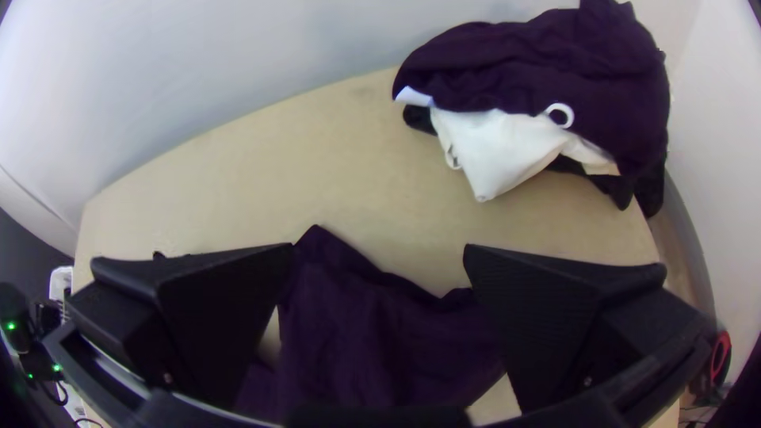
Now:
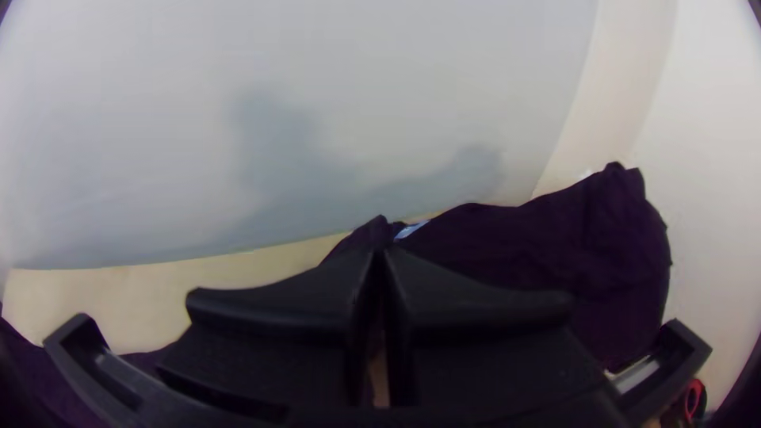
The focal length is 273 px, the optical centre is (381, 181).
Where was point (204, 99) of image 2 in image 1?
out of view
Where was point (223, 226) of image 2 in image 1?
[294, 80]
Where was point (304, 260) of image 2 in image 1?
[361, 88]
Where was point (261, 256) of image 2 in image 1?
[327, 91]
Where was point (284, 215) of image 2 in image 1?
[345, 64]
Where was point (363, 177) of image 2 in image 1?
[407, 29]
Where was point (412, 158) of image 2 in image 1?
[447, 13]
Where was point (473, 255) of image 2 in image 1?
[474, 39]
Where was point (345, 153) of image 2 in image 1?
[388, 9]
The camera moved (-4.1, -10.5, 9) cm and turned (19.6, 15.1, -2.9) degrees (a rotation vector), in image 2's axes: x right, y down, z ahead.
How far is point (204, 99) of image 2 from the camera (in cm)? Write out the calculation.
In image 1: out of view, so can't triangulate
Depth by eye ≈ 24.0 cm
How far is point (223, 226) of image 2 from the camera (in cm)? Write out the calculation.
In image 1: (294, 80)
Lens distortion: too large to triangulate
Depth by eye ≈ 34.5 cm
